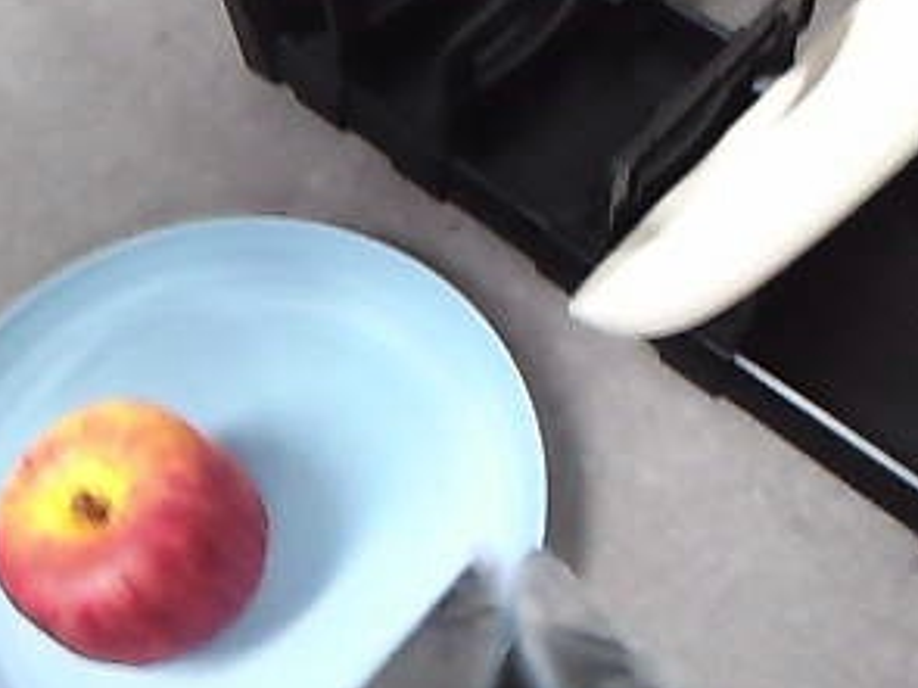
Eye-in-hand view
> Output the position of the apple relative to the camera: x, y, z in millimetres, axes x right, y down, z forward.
(-99, 53, 366)
